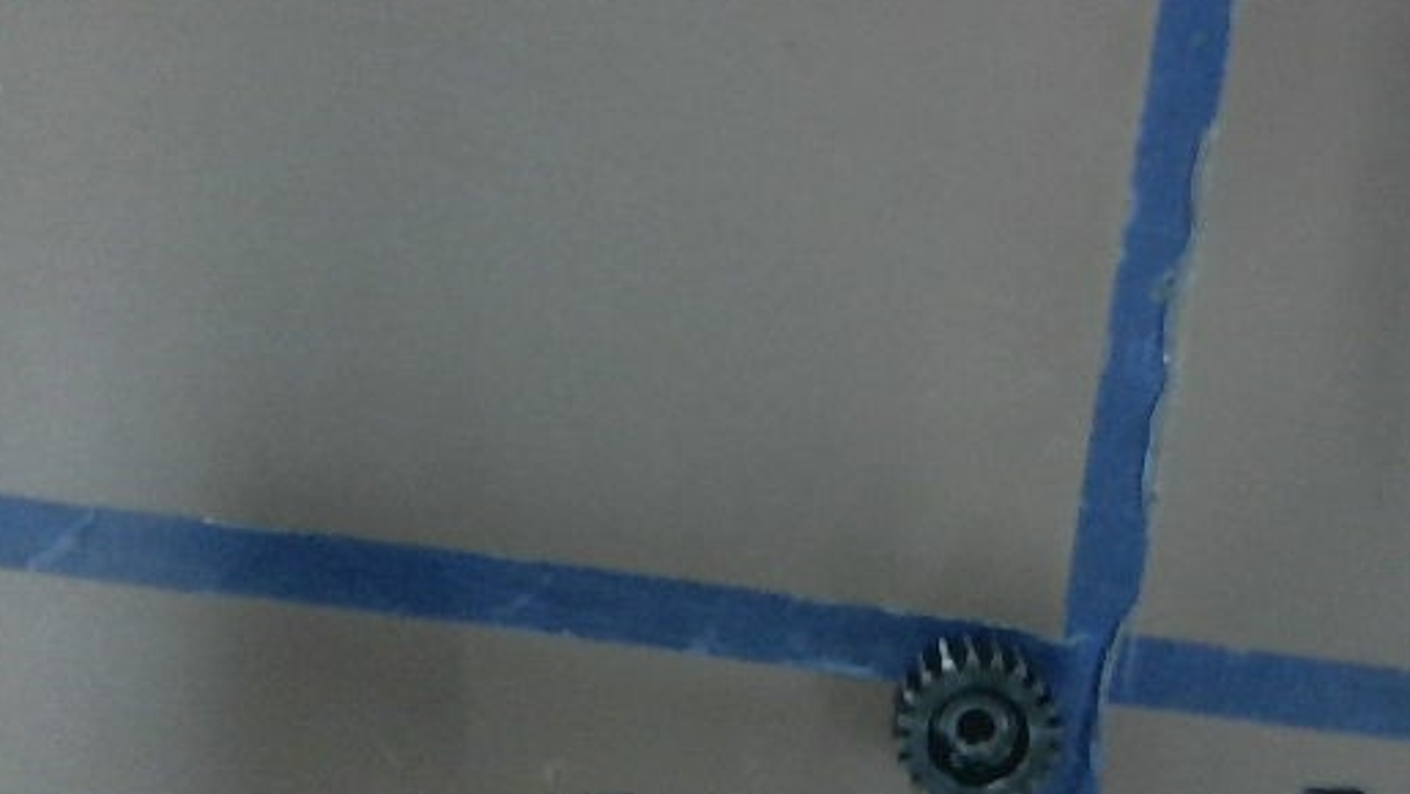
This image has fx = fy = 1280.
the small dark bearing gear at (976, 715)_width (centimetres) ... 2.2
the small dark bearing gear at (976, 715) depth (from camera) (centimetres) ... 16.9
